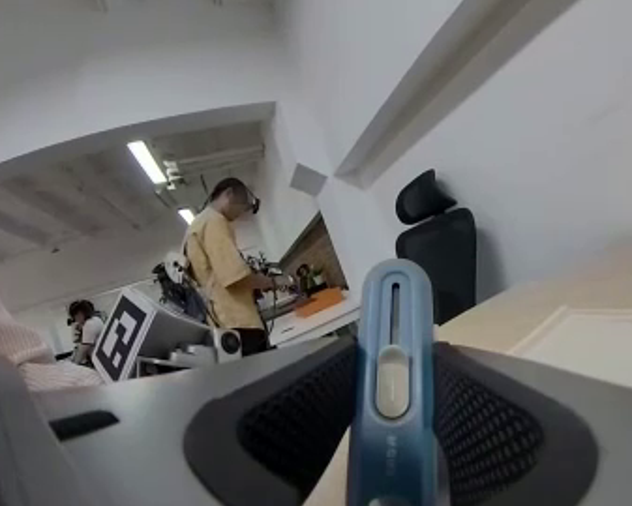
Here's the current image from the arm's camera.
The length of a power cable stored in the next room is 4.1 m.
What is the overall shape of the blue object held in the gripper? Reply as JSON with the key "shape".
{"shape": "elongated with a rounded end"}
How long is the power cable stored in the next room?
The power cable is 4.1 m long.
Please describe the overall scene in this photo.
This is an indoor workspace with white walls and bright ceiling lights, seen at a tilt from a gripper camera. A person stands working at a table in the background, and another person is further back on the left. In the foreground, the gripper is holding a blue tool.
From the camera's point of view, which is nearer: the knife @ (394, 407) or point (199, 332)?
Should be the knife @ (394, 407).
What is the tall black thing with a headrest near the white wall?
An office chair.
